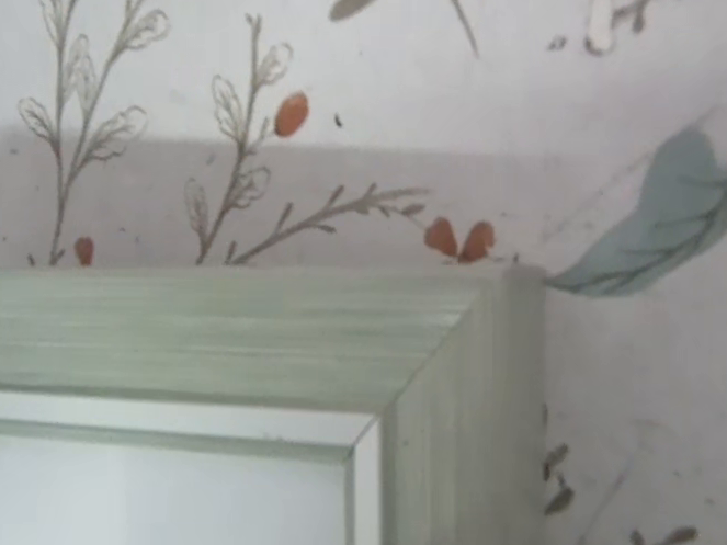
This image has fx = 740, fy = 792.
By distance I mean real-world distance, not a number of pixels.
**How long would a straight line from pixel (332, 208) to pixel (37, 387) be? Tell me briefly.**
Straight-line distance, pixel (332, 208) to pixel (37, 387): 50 millimeters.

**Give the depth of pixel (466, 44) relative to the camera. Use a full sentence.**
Pixel (466, 44) is at a depth of 108 millimeters.

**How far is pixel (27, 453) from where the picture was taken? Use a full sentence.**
By my estimate, pixel (27, 453) is 130 millimeters from the camera.

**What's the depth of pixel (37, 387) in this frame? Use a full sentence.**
Looking through the camera, pixel (37, 387) is about 112 millimeters away.

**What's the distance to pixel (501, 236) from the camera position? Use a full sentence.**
The z-distance from the camera to pixel (501, 236) is 104 millimeters.

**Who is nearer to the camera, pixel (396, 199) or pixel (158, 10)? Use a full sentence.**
Comparing pixel (396, 199) with pixel (158, 10), the nearer to the camera is pixel (396, 199).

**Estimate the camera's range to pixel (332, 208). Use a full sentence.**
Measured from the camera, pixel (332, 208) is 121 millimeters away.

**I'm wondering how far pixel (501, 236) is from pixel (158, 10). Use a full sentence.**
A straight line from pixel (158, 10) to pixel (501, 236) would be 80 millimeters long.

